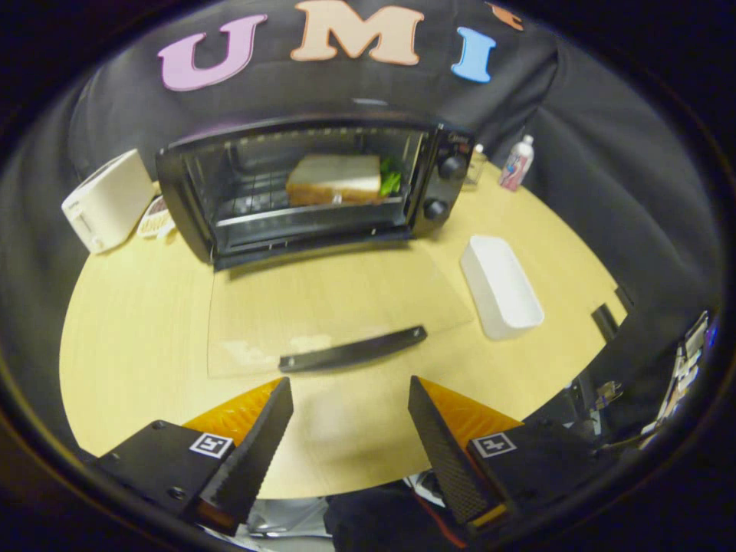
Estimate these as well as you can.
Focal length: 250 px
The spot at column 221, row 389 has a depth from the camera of 8 inches.
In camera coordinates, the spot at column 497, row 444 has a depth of 2 inches.
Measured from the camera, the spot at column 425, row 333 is 8 inches away.
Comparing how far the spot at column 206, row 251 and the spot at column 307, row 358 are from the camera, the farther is the spot at column 206, row 251.
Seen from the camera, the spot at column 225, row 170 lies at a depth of 12 inches.
